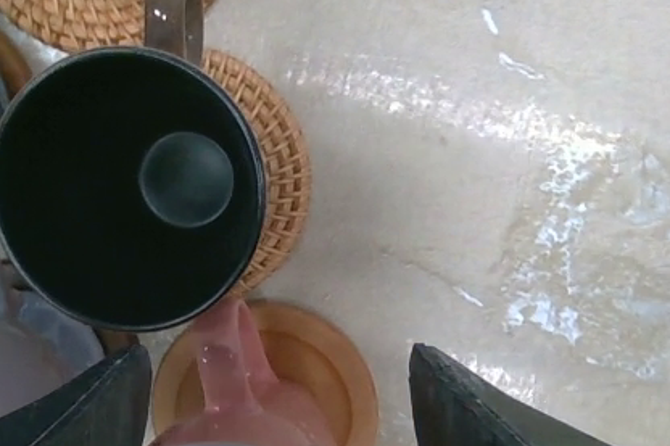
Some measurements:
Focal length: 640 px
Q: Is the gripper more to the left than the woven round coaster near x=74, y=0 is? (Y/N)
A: N.
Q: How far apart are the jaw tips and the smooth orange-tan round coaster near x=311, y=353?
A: 95 mm.
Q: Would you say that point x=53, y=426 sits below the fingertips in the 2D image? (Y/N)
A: Y.
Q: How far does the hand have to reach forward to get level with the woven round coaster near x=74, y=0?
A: 141 mm.
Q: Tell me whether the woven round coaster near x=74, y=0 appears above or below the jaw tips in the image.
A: Above.
